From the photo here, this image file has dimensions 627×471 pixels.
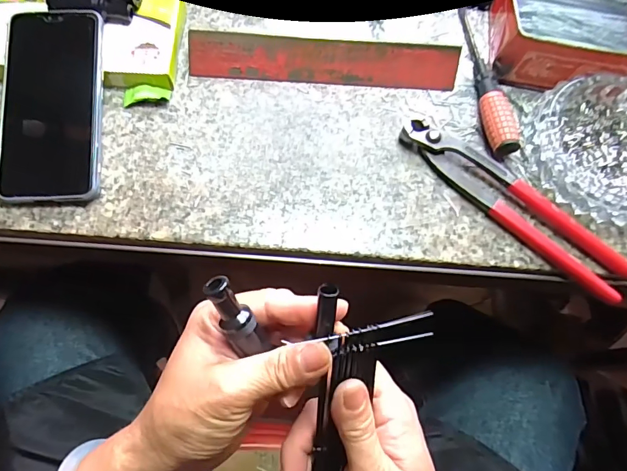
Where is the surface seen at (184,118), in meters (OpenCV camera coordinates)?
(-0.109, -0.099, 0.349)

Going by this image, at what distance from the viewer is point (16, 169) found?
0.982 feet

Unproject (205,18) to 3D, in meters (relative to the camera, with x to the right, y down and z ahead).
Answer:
(-0.103, -0.204, 0.392)

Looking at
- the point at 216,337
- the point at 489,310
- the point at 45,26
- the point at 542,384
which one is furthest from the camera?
the point at 489,310

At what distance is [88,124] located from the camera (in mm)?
313

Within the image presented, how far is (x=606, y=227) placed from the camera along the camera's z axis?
35.6 centimetres

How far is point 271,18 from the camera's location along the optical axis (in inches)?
15.63

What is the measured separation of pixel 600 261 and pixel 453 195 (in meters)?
0.118

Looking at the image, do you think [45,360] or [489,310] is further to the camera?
[489,310]

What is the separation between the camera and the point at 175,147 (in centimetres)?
33.8

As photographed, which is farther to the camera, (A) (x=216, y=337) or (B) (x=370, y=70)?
(B) (x=370, y=70)

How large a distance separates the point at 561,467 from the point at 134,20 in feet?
1.846

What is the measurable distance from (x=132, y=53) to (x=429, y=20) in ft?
0.932

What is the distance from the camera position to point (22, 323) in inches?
15.25

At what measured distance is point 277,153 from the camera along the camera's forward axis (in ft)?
1.137

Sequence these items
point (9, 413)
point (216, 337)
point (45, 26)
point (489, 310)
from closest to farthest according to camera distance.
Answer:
1. point (216, 337)
2. point (45, 26)
3. point (9, 413)
4. point (489, 310)

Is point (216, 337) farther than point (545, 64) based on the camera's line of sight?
No

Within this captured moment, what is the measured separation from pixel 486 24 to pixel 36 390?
543mm

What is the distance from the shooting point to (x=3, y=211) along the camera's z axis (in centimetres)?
30.3

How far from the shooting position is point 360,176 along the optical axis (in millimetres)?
347

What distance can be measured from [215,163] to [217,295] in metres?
0.167

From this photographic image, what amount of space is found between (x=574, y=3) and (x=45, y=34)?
0.447 meters

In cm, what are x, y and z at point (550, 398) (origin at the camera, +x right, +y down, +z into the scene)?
(22.8, 15.9, 43.4)
